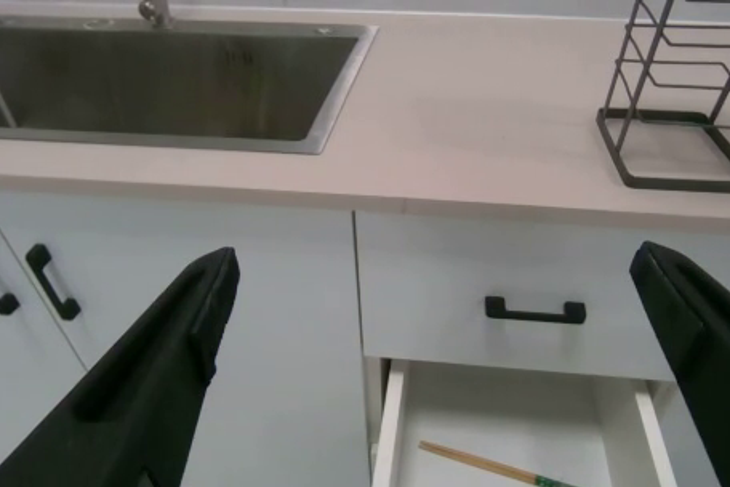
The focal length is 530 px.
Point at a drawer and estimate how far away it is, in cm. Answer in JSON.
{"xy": [565, 425], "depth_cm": 74.3}
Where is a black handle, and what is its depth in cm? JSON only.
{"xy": [39, 257], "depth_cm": 54.5}
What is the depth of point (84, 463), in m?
0.07
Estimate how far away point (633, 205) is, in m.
0.45
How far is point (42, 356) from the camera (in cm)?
67.6
